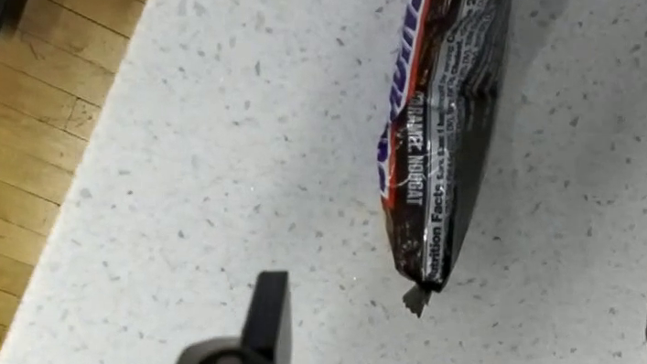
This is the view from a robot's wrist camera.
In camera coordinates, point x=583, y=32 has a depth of 9.4 inches.
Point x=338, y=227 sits 9.5 inches from the camera.
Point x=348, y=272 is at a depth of 9.7 inches.
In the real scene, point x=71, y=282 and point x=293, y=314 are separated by 3.1 inches, point to point.
